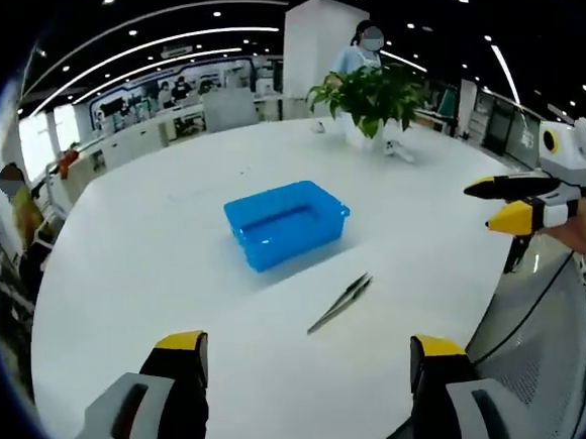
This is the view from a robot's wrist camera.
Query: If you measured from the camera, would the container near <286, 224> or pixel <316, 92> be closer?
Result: container near <286, 224>
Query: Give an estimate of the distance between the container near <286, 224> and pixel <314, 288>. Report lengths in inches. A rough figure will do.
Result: 5
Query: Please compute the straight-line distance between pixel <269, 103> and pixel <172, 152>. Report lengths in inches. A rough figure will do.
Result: 137
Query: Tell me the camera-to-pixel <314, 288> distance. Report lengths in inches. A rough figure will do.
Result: 11
